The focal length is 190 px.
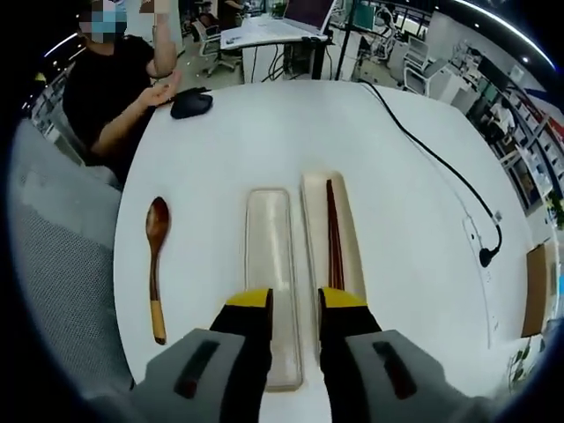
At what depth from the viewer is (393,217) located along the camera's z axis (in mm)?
224

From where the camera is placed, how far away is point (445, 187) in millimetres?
261

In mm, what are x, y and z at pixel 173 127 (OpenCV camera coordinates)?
(-234, -158, 293)

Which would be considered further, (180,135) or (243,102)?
(243,102)

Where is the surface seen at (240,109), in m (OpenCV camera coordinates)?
(-0.098, -0.187, 0.317)

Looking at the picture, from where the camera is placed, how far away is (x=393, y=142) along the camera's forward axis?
0.985 feet

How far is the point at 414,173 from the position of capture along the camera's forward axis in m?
0.268

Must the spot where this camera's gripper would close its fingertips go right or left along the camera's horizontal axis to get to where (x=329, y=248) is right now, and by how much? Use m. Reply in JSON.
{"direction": "right", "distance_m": 0.031}

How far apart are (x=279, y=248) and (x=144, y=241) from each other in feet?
0.590

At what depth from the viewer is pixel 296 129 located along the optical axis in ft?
0.959

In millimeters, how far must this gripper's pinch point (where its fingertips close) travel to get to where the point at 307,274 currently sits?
60

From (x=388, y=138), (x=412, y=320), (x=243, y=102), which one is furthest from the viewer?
(x=243, y=102)

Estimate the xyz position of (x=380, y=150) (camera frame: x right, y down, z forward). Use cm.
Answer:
(15.4, -9.7, 28.5)

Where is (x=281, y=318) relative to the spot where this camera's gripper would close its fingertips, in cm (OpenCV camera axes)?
(-2.1, 5.7, 3.4)

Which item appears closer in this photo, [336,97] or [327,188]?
[327,188]

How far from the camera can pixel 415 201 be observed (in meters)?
0.239

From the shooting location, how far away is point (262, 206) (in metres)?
0.220

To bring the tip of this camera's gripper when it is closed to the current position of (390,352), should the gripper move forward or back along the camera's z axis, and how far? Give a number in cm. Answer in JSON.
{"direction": "back", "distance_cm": 8.5}

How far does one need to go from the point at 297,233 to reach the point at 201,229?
0.113 meters

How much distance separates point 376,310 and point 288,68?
2440mm

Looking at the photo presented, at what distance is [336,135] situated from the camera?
29.3cm

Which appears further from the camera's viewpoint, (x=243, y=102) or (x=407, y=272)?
(x=243, y=102)

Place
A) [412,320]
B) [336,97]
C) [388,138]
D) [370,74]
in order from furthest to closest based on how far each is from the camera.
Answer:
[370,74] → [336,97] → [388,138] → [412,320]

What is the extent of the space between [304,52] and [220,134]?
2.320 m

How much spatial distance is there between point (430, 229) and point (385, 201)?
88 mm

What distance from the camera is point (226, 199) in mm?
223

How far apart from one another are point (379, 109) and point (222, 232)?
412mm
